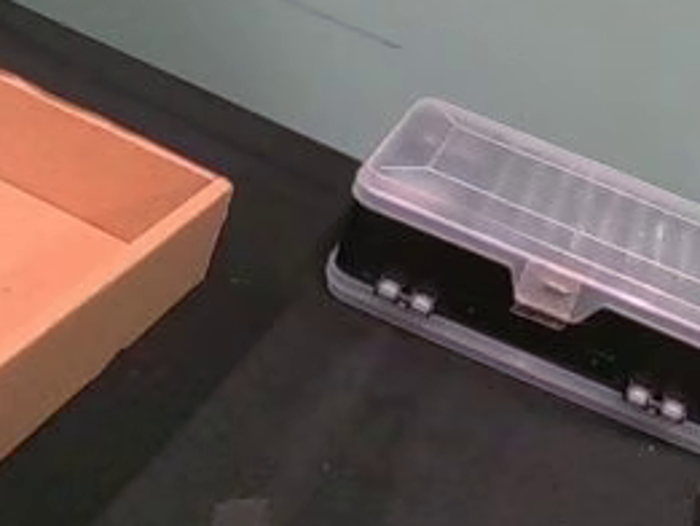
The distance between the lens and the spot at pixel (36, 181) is 375 millimeters.
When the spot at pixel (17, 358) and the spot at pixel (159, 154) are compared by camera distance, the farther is the spot at pixel (159, 154).
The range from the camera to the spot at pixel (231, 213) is 409 millimeters.
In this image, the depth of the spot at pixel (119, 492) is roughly 284 millimeters.
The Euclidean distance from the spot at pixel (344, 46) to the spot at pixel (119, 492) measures 510 millimeters.
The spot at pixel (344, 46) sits 744 millimeters from the camera.
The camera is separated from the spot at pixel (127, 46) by 815 millimeters.
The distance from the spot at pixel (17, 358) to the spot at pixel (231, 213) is 160 millimeters.
